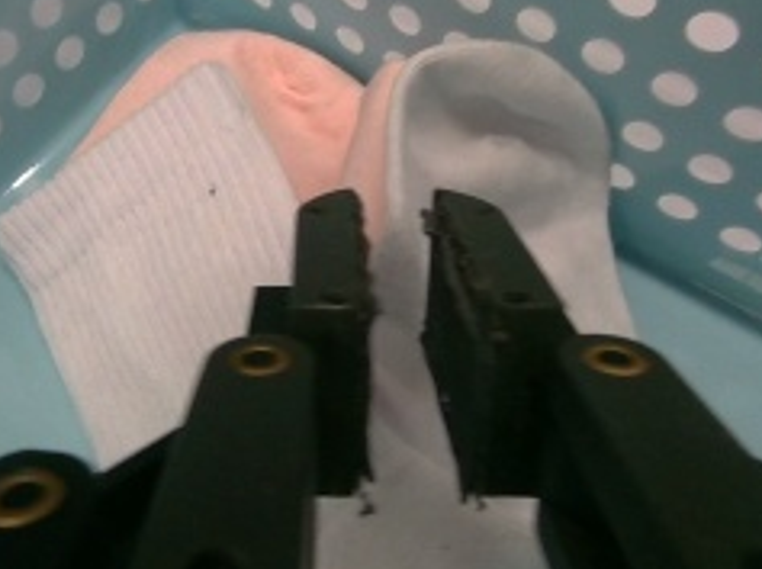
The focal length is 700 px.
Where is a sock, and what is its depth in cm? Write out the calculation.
Location: (143, 245)
Edge pixels: (42, 325), (291, 190)
Size in the image = sqrt((291 - 42)**2 + (325 - 190)**2) = 283 px
Physical size ~ 6.8 cm
Distance = focal length * physical size / size in the image = 700 * 6.8 / 283 = 16.8 cm
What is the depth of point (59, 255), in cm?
17.0
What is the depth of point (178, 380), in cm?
15.0
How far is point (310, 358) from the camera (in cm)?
7.0
